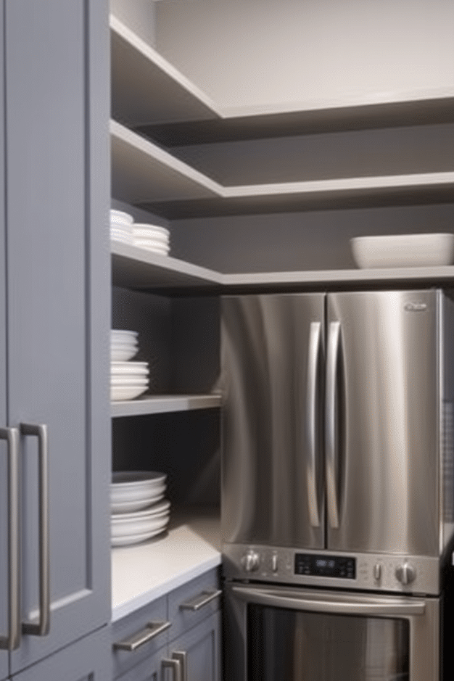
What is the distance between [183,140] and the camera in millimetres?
3387

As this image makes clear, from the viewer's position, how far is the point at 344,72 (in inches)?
127

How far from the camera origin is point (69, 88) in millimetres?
1688

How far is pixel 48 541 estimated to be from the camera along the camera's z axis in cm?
150

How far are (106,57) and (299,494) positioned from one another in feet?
4.17

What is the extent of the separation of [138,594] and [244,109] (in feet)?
5.66

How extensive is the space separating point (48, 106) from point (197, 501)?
206 centimetres

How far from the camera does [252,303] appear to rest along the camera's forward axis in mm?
2611

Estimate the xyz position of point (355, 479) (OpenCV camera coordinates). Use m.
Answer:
(0.35, 0.38, 2.48)

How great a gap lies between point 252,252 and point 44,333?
6.19 ft

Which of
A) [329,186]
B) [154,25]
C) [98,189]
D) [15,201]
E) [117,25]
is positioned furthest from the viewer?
[154,25]

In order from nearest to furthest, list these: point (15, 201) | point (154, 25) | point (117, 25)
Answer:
point (15, 201) < point (117, 25) < point (154, 25)

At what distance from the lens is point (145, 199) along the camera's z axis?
318 centimetres

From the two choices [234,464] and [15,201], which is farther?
[234,464]

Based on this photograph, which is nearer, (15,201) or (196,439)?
(15,201)

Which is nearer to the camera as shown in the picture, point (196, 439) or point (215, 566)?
point (215, 566)

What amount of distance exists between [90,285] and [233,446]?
1011 millimetres

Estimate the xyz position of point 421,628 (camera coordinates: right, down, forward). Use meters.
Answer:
(0.52, 0.78, 2.44)

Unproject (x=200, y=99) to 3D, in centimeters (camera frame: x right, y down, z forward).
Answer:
(-8, -74, 291)

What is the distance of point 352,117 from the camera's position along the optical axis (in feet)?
10.1

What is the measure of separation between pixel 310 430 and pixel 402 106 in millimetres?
1131

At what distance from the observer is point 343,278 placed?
116 inches

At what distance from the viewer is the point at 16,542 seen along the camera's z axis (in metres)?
1.39
